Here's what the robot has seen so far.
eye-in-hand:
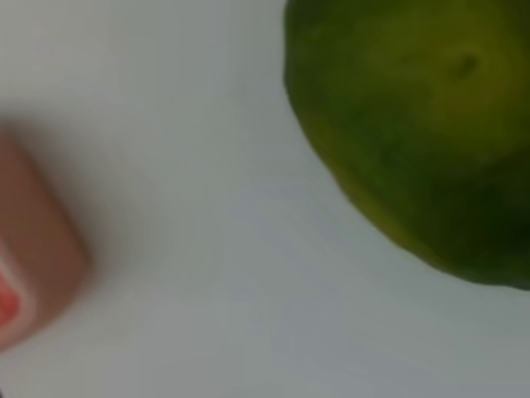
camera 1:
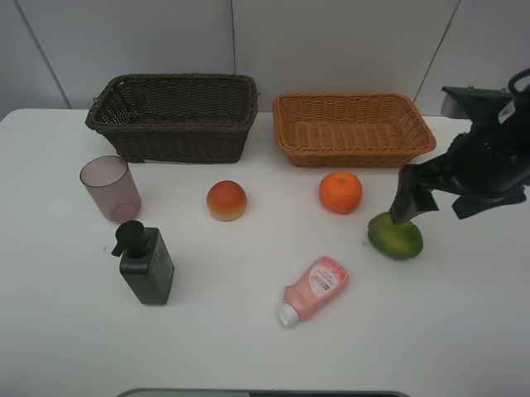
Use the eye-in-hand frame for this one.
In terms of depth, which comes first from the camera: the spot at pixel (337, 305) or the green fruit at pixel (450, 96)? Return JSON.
{"estimate": "green fruit at pixel (450, 96)"}
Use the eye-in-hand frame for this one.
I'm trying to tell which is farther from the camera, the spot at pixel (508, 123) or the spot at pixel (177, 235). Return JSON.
{"estimate": "spot at pixel (177, 235)"}
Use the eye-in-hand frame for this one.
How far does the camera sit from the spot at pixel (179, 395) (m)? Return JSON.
{"estimate_m": 0.271}
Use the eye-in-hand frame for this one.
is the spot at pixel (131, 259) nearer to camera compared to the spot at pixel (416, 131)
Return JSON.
{"estimate": false}
